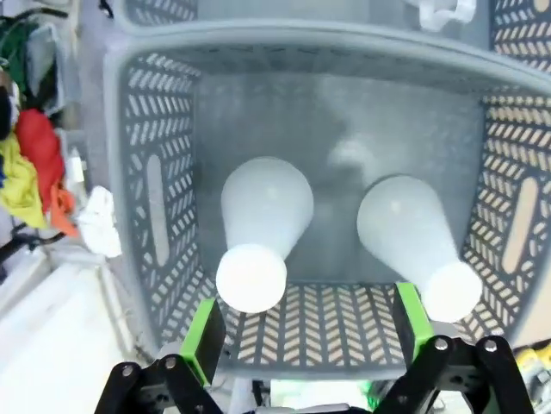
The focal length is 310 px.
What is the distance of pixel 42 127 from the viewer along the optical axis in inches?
38.70

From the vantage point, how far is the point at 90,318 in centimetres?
125.2

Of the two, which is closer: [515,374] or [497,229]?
[515,374]

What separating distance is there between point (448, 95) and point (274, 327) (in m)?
0.265

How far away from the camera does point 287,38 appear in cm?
13.7

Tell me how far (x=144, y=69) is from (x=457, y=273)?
0.737 ft

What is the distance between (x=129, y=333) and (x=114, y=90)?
1.725 m

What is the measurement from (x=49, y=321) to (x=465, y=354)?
1.353 meters

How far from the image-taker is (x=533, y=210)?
0.192 m

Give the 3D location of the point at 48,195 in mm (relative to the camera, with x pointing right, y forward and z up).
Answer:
(-918, 1017, 66)

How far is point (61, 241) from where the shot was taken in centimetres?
132.7

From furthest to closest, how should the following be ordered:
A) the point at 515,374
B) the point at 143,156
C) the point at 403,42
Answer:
the point at 143,156 → the point at 403,42 → the point at 515,374

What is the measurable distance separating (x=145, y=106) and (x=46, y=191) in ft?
3.868

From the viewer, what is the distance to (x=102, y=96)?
3.670 feet

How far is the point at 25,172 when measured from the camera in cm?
95.6

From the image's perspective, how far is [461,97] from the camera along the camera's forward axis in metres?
0.249

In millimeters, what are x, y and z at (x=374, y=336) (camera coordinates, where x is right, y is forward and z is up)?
(83, 245, -107)

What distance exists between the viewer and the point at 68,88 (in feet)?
3.419

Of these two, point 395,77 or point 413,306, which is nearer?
point 413,306

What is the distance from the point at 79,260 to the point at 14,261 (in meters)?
0.439

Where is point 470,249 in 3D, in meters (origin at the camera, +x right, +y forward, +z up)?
(0.205, 0.288, -0.040)

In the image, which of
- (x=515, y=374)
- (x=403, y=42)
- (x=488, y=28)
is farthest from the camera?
(x=488, y=28)

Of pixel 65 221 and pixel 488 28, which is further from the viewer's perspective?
pixel 65 221
